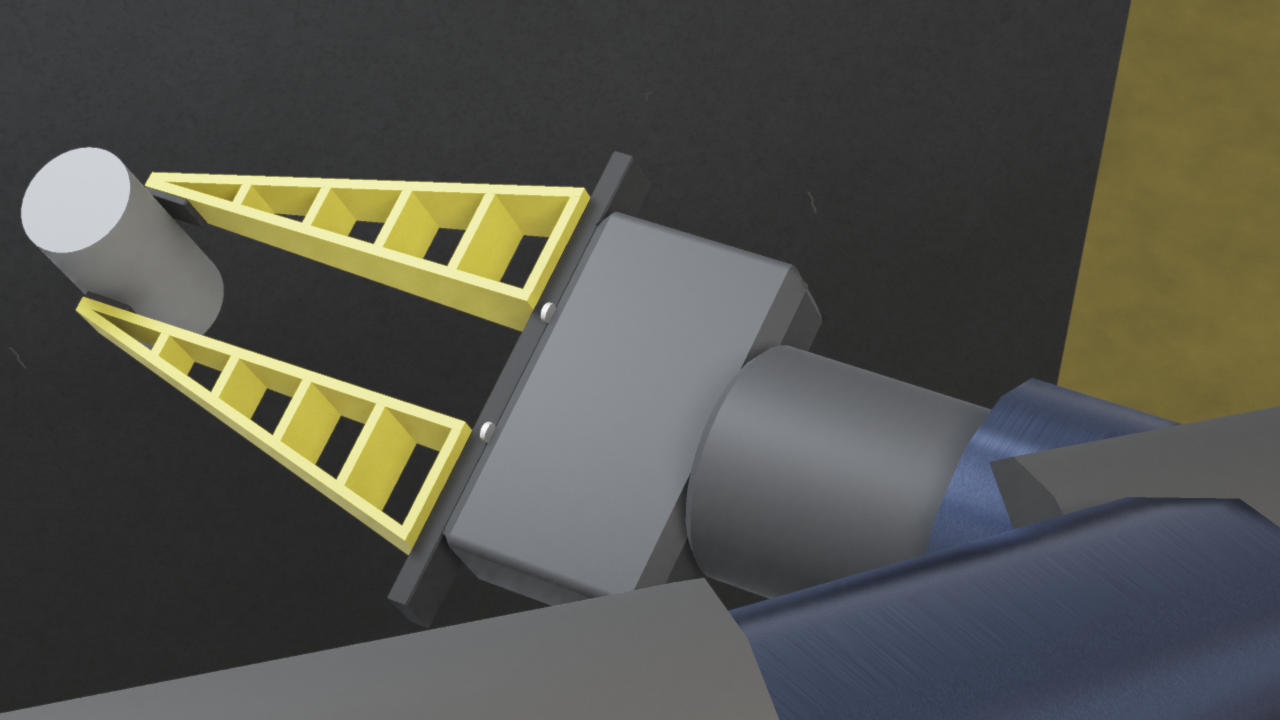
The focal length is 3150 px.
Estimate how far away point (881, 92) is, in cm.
128.7
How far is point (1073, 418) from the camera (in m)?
0.70
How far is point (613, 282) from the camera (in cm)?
77.1
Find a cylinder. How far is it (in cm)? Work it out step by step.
Pixel: (120, 240)
Endpoints: (80, 289), (166, 211)
Size in the image = √((166 − 80)² + (289 − 211)²) = 116 px
Actual size ≈ 3.0 cm
Distance = focal length × actual size ÷ size in the image = 3150 × 3.0 ÷ 116 = 81.5 cm
